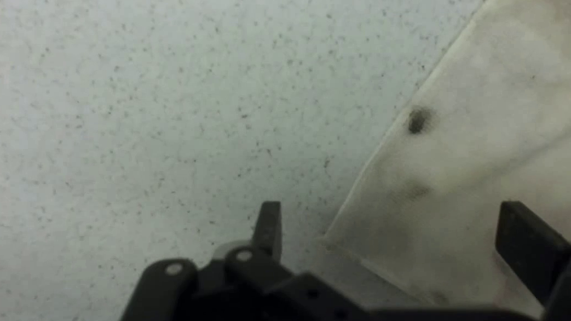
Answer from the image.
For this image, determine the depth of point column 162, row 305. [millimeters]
96
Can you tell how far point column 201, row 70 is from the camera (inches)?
7.9
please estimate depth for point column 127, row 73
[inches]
8.0
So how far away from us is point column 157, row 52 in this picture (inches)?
7.9
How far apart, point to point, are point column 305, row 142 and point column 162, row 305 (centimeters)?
13.0
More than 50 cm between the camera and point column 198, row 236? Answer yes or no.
no
